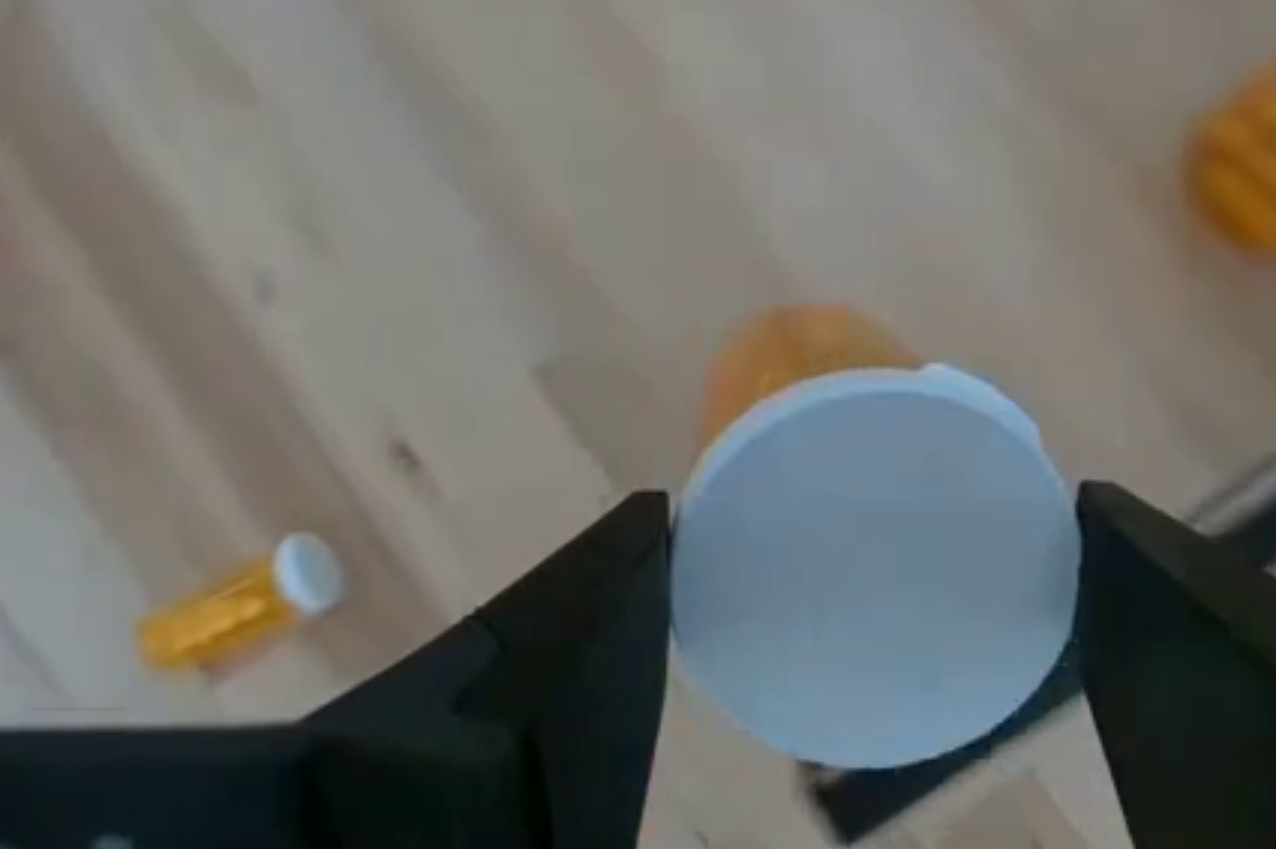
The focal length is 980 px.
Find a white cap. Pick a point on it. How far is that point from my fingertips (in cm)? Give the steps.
Where the fingertips would meet: pixel (857, 535), depth ≈ 10.9 cm
White cap: pixel (875, 544), depth ≈ 9.6 cm
Forward = object depth − fingertip depth = 9.6 − 10.9 = -1.3 cm
Right of the fingertips ≈ 0.1 cm
Down from the fingertips ≈ -0.1 cm
Distance = √(forward² + right² + down²) = √((-1.3)² + 0.1² + (-0.1)²) = 1.3 cm
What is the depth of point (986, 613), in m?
0.097
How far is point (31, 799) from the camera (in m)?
0.036
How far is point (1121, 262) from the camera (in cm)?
19.2
